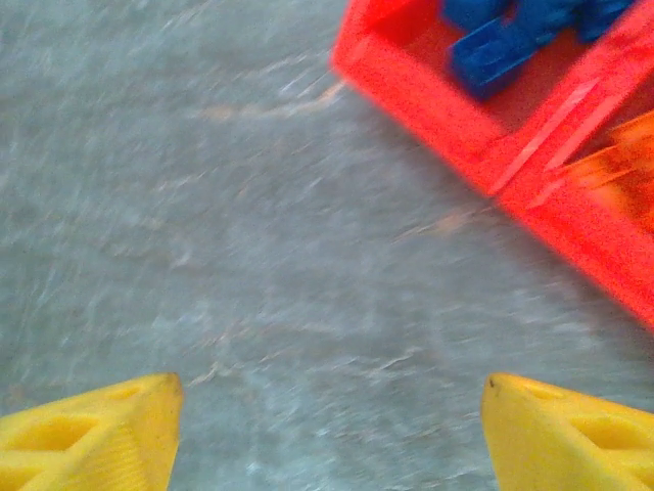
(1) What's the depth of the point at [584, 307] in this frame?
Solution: The depth is 7.9in.
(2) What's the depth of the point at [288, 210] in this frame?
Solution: The depth is 9.4in.
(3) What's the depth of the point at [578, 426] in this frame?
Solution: The depth is 2.7in.
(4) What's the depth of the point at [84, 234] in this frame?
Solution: The depth is 10.0in.
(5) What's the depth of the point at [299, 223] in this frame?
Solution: The depth is 9.2in.
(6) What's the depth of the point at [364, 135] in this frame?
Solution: The depth is 9.6in.
